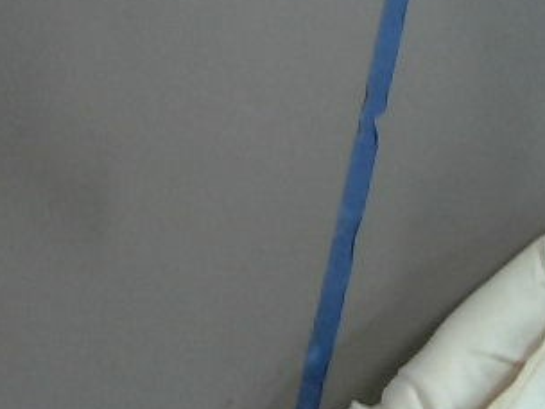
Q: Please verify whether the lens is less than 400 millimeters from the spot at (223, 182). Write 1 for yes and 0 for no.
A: 1
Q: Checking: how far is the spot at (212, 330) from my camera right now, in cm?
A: 27.0 centimeters.
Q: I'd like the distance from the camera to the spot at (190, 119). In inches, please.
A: 10.5 inches.
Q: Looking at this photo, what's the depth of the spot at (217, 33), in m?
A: 0.269 meters.
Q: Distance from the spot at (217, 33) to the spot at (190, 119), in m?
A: 0.030 meters.
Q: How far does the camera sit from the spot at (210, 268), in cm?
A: 26.9 centimeters.
